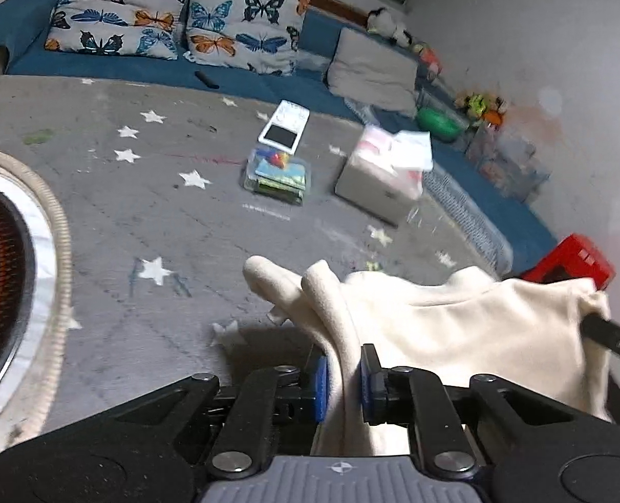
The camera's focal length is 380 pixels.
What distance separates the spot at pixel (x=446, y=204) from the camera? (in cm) 148.3 centimeters
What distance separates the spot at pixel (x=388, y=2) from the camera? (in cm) 250.8 centimeters
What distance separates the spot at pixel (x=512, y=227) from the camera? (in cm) 150.8 centimeters
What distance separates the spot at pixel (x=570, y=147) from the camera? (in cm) 165.0 centimeters
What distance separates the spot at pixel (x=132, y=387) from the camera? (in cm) 17.9 centimeters
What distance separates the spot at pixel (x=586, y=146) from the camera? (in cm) 156.3 centimeters
